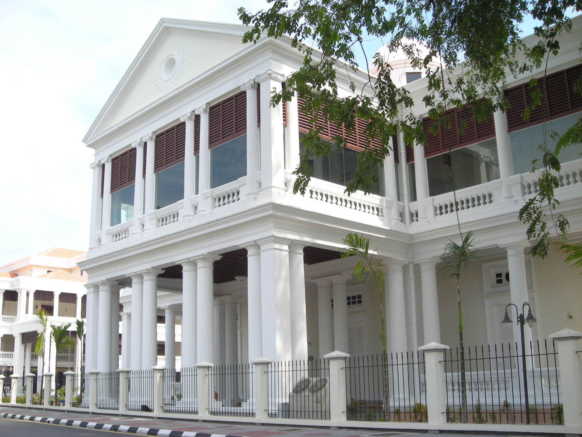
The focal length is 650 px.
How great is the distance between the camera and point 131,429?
1305cm

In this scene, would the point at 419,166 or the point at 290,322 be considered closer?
the point at 290,322

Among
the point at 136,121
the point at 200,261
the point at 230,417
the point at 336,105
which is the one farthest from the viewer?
the point at 136,121

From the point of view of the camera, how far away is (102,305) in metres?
20.7

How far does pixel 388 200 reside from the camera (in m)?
18.1

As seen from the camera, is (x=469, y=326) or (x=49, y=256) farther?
(x=49, y=256)

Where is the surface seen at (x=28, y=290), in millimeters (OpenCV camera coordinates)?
(-18350, 5016, 45125)

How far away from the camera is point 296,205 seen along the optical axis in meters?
15.4

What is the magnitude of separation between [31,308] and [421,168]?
35142 mm

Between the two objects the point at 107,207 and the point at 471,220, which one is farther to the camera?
the point at 107,207

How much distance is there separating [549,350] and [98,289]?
45.5 ft

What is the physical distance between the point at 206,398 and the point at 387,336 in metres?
5.83

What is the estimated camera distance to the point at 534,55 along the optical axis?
1126cm

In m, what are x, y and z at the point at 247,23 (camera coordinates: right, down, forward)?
(-0.80, -3.59, 11.88)

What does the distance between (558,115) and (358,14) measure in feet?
23.8

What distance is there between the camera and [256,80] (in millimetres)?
16344

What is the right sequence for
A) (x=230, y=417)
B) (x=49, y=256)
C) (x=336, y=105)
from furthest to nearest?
(x=49, y=256), (x=230, y=417), (x=336, y=105)

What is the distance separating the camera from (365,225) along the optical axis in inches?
665

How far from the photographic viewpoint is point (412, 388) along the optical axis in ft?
57.7

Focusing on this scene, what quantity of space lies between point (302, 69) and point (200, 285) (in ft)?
23.2

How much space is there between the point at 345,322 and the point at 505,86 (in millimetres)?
8272

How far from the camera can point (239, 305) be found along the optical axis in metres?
24.7

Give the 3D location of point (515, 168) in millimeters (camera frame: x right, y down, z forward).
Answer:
(5866, -1318, 16906)
